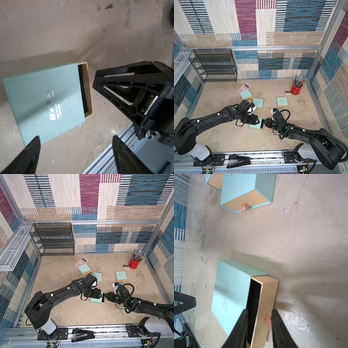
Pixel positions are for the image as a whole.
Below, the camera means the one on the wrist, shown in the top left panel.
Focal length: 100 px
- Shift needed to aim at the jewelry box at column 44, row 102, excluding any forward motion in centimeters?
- Left by 4.0 cm, up by 1.4 cm.
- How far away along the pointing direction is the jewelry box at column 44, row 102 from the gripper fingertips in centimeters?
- 3.7 cm.
